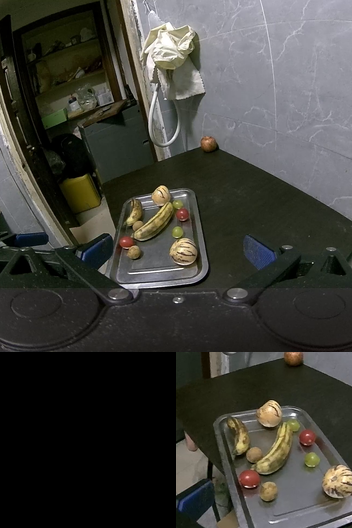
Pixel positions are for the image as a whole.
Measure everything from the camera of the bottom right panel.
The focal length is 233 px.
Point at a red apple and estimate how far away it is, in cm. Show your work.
Position in the image: (293, 355)
Edges: (283, 357), (303, 357)
Span in pixels = 303 - 283 = 20 px
Real span ~ 6.5 cm
Depth = focal length * real span / span in pixels = 233 * 6.5 / 20 = 75.7 cm
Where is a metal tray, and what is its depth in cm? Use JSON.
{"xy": [311, 516], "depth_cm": 33.3}
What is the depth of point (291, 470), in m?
0.406
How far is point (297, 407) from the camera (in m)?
0.543
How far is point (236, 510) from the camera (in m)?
0.312
